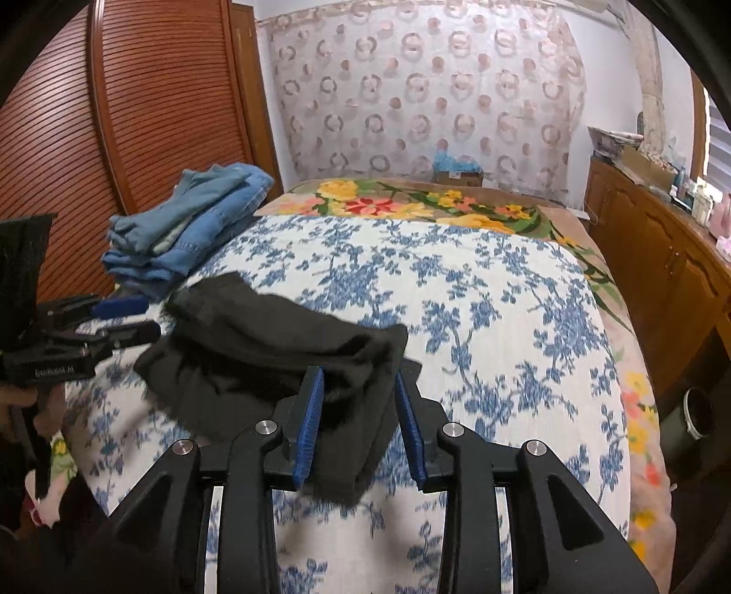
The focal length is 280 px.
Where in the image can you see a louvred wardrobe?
(113, 113)

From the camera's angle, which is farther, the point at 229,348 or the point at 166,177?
the point at 166,177

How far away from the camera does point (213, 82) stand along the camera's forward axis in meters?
0.84

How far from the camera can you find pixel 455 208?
109.4 cm

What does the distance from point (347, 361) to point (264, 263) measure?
0.23 m

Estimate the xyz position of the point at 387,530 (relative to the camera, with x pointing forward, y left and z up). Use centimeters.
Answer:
(11.9, -1.7, -12.7)

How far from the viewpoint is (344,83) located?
1.60 meters

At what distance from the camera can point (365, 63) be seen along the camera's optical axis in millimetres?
1454

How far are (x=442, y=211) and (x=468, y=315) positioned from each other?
0.96 m

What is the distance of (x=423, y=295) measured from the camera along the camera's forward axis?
0.875 feet

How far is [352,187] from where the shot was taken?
1.34 meters

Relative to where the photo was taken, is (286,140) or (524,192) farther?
(286,140)

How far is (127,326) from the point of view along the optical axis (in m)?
0.16

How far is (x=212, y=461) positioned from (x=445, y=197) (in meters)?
1.32

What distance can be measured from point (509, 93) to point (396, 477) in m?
2.13

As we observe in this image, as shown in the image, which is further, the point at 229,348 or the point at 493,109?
the point at 493,109

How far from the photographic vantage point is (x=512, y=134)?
1.46 metres

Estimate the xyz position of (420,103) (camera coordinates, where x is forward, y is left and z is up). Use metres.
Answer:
(1.565, -0.434, 1.397)
